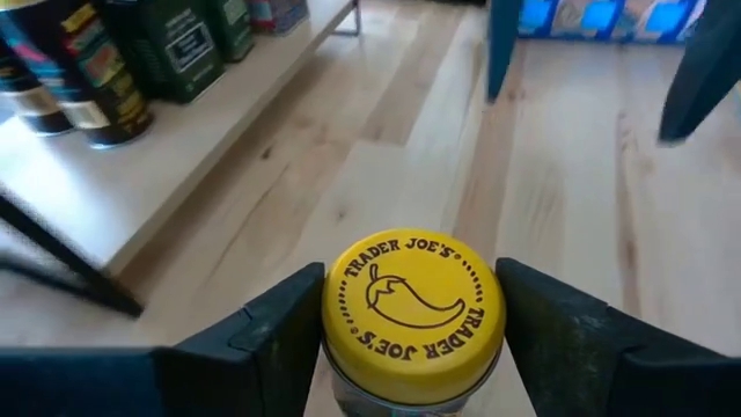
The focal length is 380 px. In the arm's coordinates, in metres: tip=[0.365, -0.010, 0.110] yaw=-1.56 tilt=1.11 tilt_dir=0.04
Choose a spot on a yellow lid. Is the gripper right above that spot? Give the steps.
Yellow lid: pixel (413, 304)
Where the gripper would land: (407, 277)
Gap right in the image ≈ 0.001 m
Gap up in the image ≈ -0.016 m
Image right, in the arm's axes = (cos(yaw), sin(yaw)) = (cos(-1.56), sin(-1.56)) = (0.011, -1.000)
Image up, in the arm's axes = (-sin(yaw), cos(yaw)) = (1.000, 0.011)
Move = gap right × image right + gap up × image up = 0.001 × (0.011, -1.000) + (-0.016) × (1.000, 0.011) = (-0.016, -0.001) m
Goal = tip + move = (0.365, -0.010) + (-0.016, -0.001) = (0.349, -0.011) m
Distance to move = √((-0.016)² + (-0.001)²) = 0.016 m
Lined up (within 0.02 m)? 0.016 < 0.02, so yes
